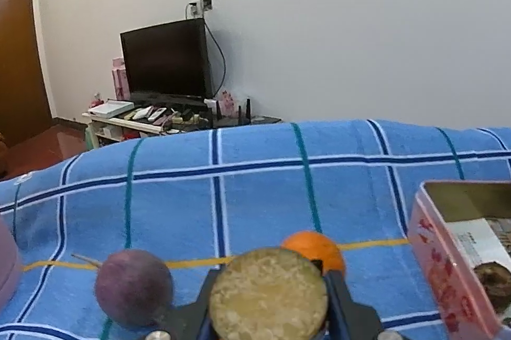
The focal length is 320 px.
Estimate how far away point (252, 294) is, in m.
0.092
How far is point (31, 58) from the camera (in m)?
2.896
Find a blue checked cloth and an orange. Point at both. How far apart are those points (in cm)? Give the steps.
Blue checked cloth: at (209, 193), depth ≈ 26.8 cm
Orange: at (314, 246), depth ≈ 19.6 cm
Difference in the image plane ≈ 8.7 cm
Depth difference = 26.8 − 19.6 = 7.2 cm
Distance = √(difference in the image plane² + depth difference²) = √(8.7² + 7.2²) = 11.3 cm
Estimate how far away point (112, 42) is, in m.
2.115
